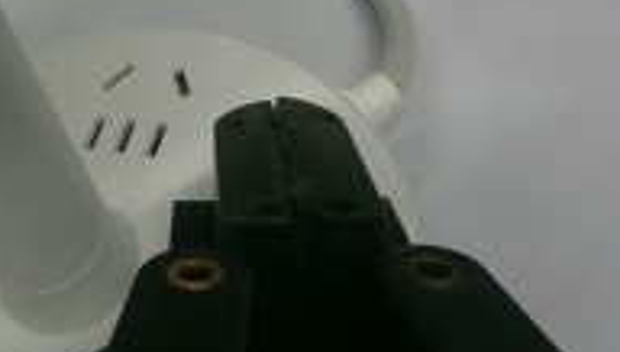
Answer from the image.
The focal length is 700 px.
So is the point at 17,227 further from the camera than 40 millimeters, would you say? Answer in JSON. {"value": true}
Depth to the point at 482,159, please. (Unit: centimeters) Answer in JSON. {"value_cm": 15.6}
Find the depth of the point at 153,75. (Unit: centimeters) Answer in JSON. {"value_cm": 13.7}
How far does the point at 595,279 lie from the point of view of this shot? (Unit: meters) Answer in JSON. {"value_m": 0.140}
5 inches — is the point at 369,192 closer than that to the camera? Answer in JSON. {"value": true}
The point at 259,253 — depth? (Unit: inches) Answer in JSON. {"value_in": 3.1}
